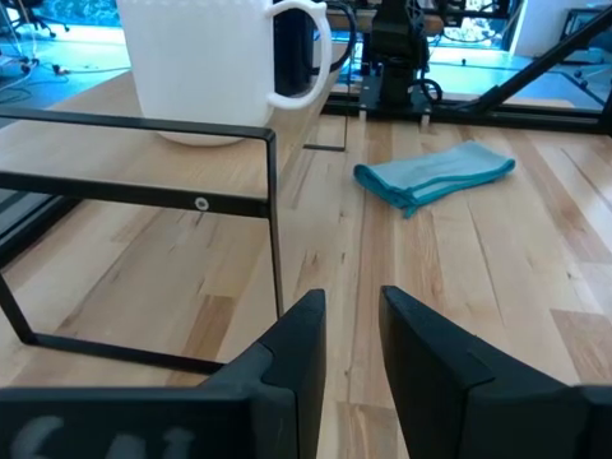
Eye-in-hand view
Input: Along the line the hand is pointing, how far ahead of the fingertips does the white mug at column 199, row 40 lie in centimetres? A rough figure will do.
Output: 13 centimeters
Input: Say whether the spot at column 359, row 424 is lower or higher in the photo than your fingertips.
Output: lower
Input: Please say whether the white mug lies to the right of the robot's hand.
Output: no
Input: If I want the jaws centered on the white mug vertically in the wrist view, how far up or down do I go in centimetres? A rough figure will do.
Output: 8 centimeters up
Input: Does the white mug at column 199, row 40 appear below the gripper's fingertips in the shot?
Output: no
